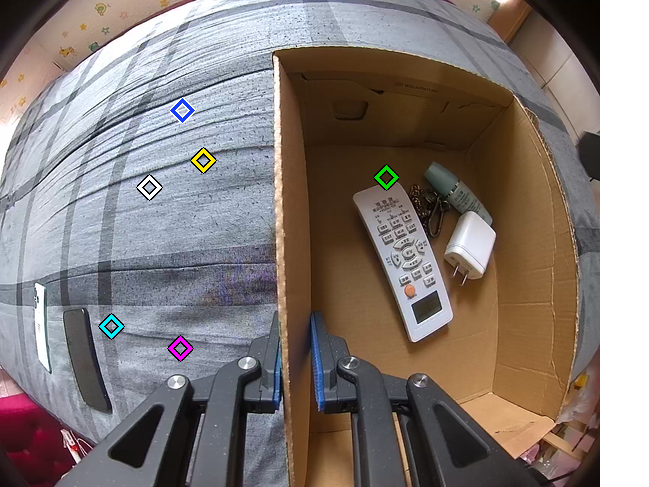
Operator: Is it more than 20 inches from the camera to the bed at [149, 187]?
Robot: No
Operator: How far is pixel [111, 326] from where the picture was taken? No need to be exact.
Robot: Depth: 8 inches.
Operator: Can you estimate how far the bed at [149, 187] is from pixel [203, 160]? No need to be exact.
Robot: ~3 inches
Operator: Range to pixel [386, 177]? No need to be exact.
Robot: 8 inches.
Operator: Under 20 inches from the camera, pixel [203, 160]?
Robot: Yes
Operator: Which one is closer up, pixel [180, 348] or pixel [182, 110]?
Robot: Pixel [180, 348] is closer to the camera.
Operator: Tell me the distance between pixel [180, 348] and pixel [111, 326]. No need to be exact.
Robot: The distance is about 4 inches.
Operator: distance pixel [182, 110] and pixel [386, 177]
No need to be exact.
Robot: Estimated: 11 inches.
